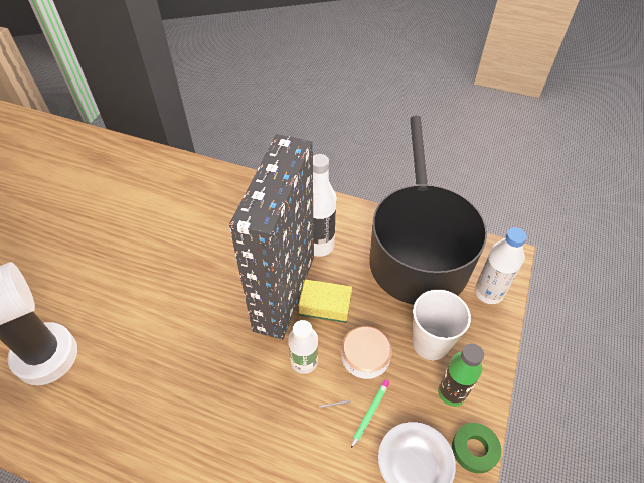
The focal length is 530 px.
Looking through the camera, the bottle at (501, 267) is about 0.885 metres away.
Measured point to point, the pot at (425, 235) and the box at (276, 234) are 0.444 metres apart.
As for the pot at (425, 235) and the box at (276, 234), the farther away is the pot.
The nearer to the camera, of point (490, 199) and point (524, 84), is point (490, 199).
